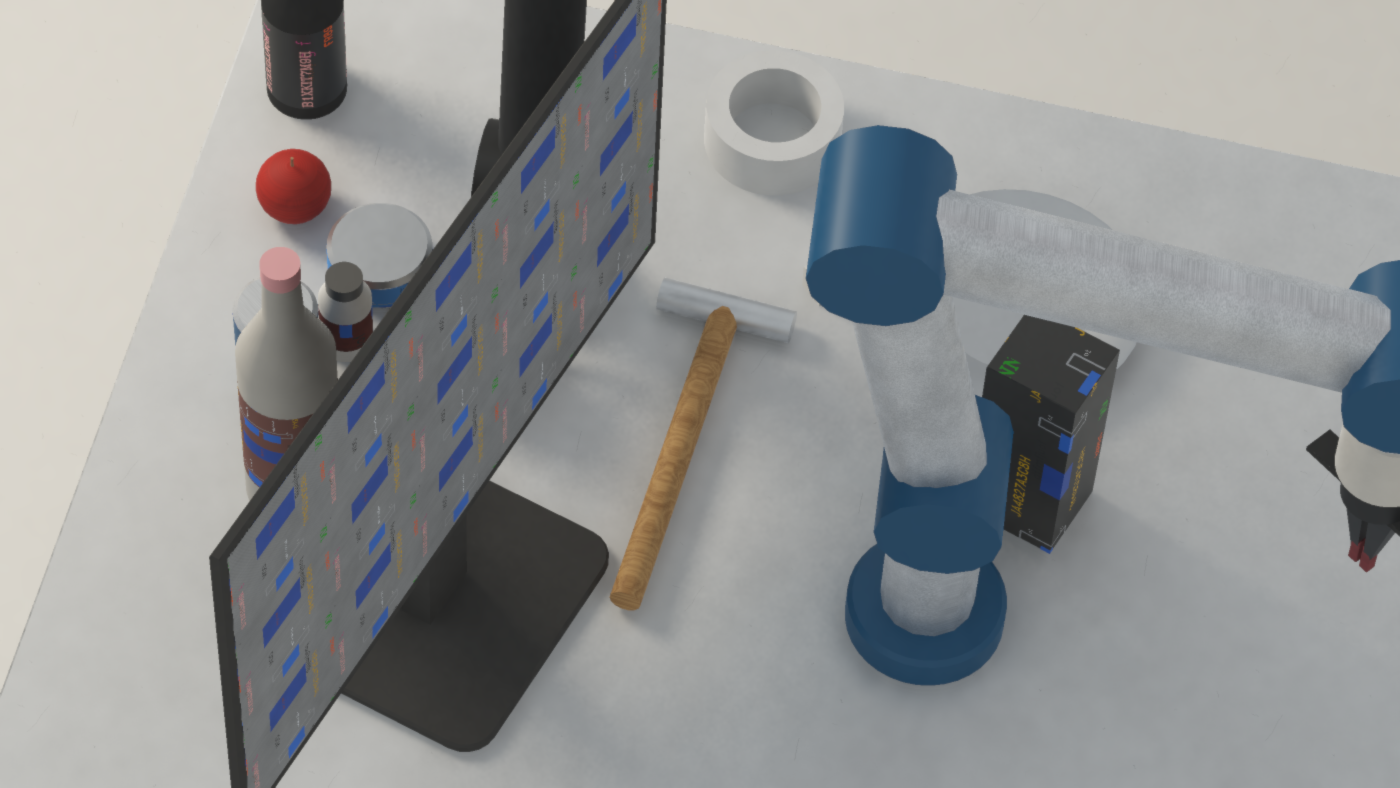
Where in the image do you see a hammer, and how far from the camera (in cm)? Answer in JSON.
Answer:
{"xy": [689, 415], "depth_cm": 377.7}

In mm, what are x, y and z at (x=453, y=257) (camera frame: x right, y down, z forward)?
(-170, -94, 3301)

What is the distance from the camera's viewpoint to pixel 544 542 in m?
3.725

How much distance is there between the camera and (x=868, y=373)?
134.06 inches

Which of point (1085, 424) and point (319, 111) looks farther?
point (319, 111)

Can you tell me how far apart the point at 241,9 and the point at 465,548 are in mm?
1352

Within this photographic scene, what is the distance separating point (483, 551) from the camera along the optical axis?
3719 mm

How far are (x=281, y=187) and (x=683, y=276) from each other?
332 millimetres

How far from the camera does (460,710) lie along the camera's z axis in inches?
143.30

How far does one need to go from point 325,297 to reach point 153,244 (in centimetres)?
99.0

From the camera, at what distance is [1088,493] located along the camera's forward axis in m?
3.769

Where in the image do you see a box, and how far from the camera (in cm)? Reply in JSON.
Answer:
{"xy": [1051, 422], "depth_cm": 360.7}

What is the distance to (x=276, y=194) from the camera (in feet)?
12.648

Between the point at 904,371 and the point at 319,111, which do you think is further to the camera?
the point at 319,111

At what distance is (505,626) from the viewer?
144.97 inches

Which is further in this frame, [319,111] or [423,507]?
[319,111]

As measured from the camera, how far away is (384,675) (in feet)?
11.990

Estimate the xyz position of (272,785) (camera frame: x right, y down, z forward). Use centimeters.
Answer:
(-30.9, 28.3, 345.9)

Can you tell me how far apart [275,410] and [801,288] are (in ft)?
1.630
